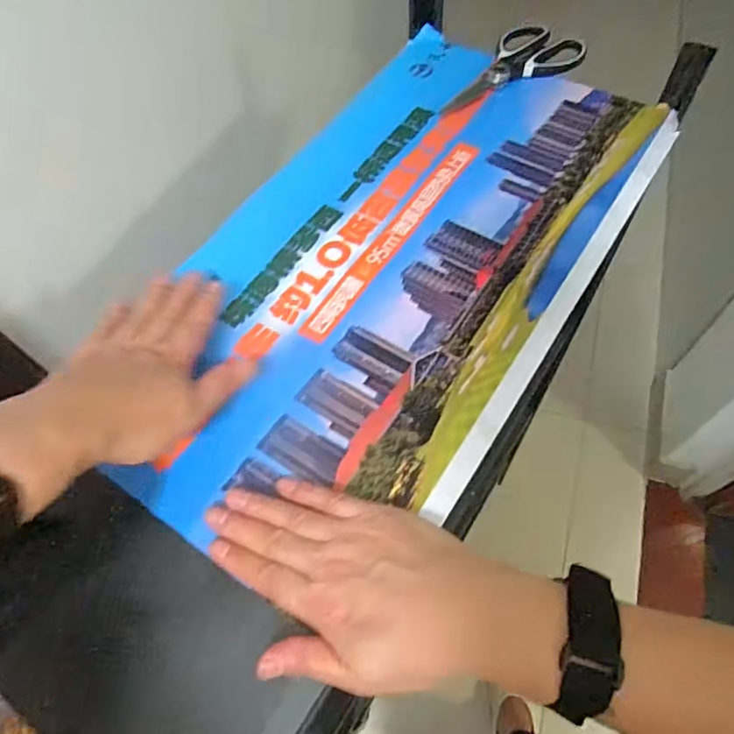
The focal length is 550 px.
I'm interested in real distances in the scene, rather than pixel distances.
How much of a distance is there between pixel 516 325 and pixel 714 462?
113.1 centimetres

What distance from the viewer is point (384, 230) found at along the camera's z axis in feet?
1.556

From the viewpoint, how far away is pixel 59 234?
576 mm

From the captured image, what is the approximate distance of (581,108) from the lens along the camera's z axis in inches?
21.23

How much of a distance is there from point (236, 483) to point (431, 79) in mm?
458

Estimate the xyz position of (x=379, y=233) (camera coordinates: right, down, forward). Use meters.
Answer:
(0.011, -0.116, 0.472)

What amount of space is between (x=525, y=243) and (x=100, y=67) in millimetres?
488

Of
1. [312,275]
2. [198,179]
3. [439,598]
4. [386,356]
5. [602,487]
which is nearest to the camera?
[439,598]

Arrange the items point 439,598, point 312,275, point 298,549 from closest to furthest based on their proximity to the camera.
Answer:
1. point 439,598
2. point 298,549
3. point 312,275

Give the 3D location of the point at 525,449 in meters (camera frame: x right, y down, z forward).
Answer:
(0.434, 0.226, 1.490)

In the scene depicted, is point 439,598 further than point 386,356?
No

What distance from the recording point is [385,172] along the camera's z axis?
505 millimetres

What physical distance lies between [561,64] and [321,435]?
0.467 metres

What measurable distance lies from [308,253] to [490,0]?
4.308ft

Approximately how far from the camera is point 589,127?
0.524 meters

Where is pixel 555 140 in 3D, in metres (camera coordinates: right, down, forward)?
(0.179, -0.215, 0.517)

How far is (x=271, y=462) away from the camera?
1.235ft

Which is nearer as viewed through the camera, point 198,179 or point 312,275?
point 312,275

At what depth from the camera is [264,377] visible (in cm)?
40.8

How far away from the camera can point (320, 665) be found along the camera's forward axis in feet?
0.974

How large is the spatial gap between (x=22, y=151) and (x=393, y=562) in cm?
51.3

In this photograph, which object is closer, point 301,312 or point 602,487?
point 301,312

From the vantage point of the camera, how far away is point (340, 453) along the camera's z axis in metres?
0.378
